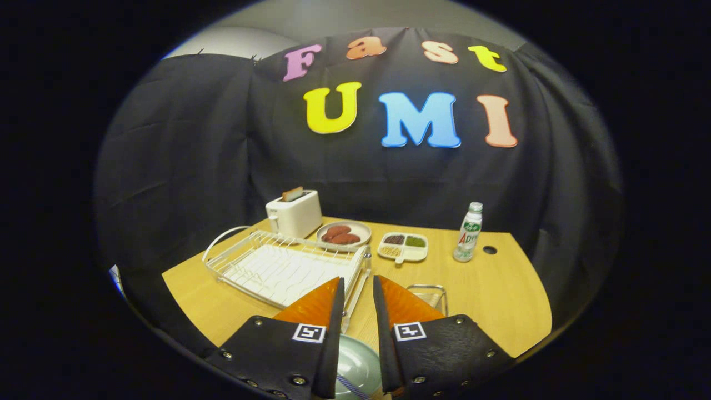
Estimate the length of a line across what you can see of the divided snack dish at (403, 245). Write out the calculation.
True span ≈ 15.7 cm
Edges: (378, 247), (428, 251)
Span in the image = √((428 − 378)² + (251 − 247)²) = 50 px
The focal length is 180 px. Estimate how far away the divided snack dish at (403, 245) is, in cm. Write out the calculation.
Depth = focal length × true span ÷ span in the image = 180 × 15.7 ÷ 50 = 56.5 cm
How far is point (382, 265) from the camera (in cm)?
48.6
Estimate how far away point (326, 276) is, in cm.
43.1
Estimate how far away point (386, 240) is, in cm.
60.8
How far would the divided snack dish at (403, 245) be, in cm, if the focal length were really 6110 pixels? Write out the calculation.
Depth = focal length × true span ÷ span in the image = 6110 × 15.7 ÷ 50 = 1918.5 cm
